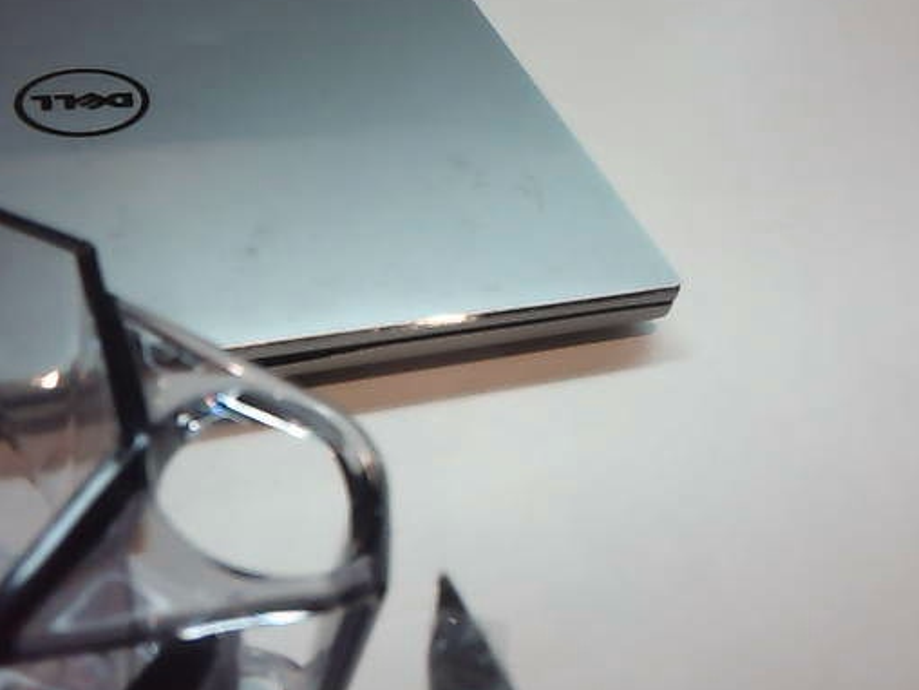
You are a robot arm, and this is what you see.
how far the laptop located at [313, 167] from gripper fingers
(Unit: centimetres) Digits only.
17.7
